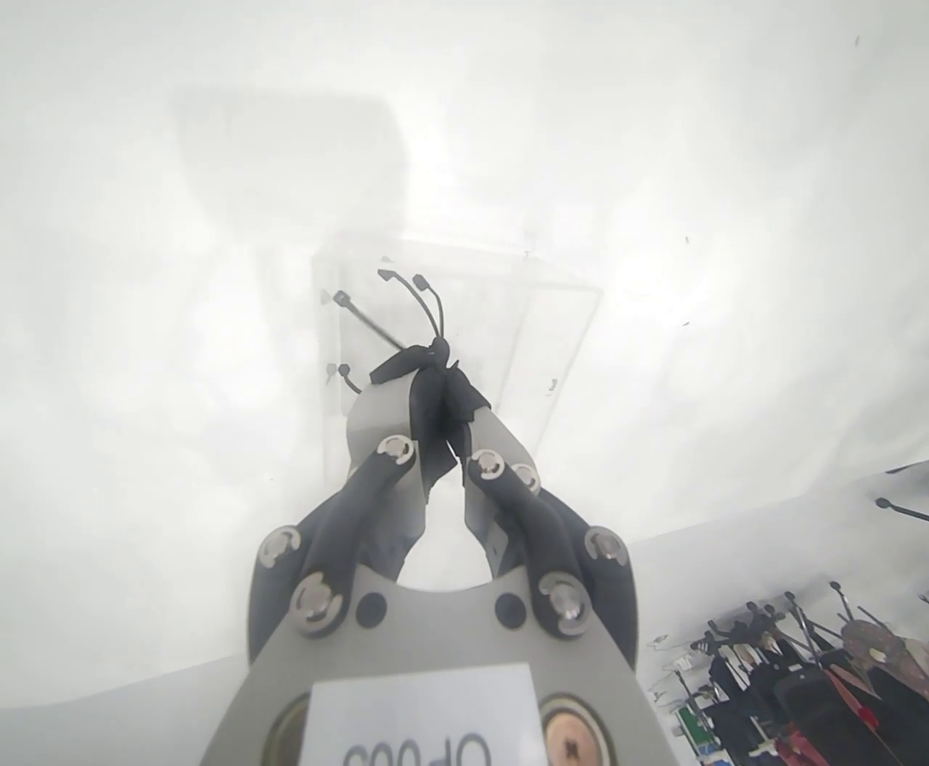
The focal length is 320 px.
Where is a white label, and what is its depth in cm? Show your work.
Position in the image: (472, 717)
Edges: (308, 714), (538, 714)
Size in pixels = 538 − 308 = 230 px
Real size ≈ 3.3 cm
Depth = focal length × real size / size in pixels = 320 × 3.3 / 230 = 4.6 cm
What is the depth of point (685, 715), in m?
3.346
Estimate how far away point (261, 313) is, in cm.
13.4
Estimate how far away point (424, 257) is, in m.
0.134
